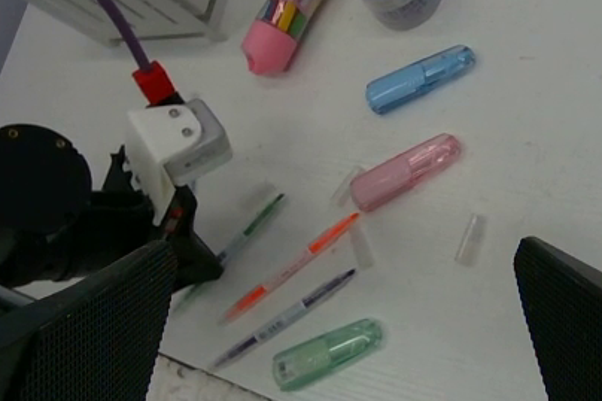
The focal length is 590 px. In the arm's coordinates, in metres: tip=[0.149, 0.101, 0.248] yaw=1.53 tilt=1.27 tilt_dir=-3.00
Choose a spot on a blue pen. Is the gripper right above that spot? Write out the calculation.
Blue pen: at (392, 90)
Spot straight below the gripper: (558, 312)
Error right in the picture ≈ -0.098 m
Error up in the picture ≈ 0.164 m
Picture right, in the arm's axes = (cos(yaw), sin(yaw)) = (cos(1.53), sin(1.53)) = (0.041, 0.999)
Picture up, in the arm's axes = (-sin(yaw), cos(yaw)) = (-0.999, 0.041)
Move = error right * picture right + error up * picture up = -0.098 * (0.041, 0.999) + 0.164 * (-0.999, 0.041) = (-0.168, -0.091) m
Target = tip + move = (0.149, 0.101) + (-0.168, -0.091) = (-0.019, 0.010) m
Distance to move = sqrt((-0.168)^2 + (-0.091)^2) = 0.191 m
Lined up (within 0.02 m)? 0.191 >= 0.02, so no
